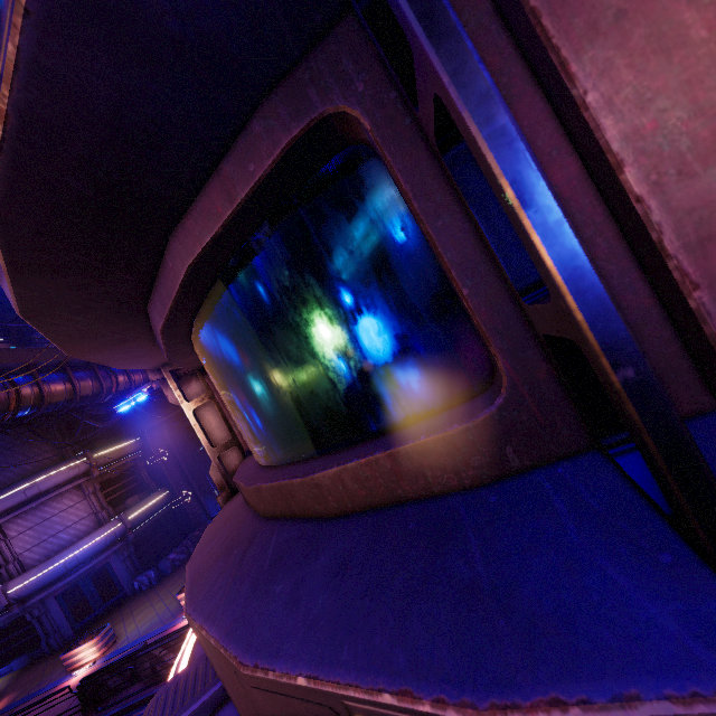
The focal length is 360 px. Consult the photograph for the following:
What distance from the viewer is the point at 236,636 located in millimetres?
1303

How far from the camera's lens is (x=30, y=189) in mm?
1137

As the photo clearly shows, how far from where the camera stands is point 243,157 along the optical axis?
1.22 m

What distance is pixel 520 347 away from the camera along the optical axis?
39.4 inches

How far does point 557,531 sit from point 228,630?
49.8 inches

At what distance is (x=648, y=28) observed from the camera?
0.72m

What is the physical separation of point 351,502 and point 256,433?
0.97 m

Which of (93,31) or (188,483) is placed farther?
(188,483)

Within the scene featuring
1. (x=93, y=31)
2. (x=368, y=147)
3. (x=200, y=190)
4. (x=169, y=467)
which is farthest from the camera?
(x=169, y=467)

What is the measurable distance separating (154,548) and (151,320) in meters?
30.2

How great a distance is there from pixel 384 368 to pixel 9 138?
131cm

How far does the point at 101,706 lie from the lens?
477 inches

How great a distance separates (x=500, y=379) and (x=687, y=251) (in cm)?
51

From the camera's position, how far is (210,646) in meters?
1.47

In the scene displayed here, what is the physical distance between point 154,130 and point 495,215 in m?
1.04

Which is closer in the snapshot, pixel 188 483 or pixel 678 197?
pixel 678 197

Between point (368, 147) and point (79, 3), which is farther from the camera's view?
point (368, 147)

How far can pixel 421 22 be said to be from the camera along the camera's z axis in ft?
1.97

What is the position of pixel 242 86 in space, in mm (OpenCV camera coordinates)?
(-344, -806, 1063)

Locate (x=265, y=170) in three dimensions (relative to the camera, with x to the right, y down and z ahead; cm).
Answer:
(-31, -63, 119)

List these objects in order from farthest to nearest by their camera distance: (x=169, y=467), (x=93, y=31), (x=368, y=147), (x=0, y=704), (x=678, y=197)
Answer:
(x=169, y=467) → (x=0, y=704) → (x=368, y=147) → (x=93, y=31) → (x=678, y=197)

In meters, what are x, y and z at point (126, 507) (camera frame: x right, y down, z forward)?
(-16.08, 10.40, 24.92)

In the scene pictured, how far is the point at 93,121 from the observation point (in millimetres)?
1014
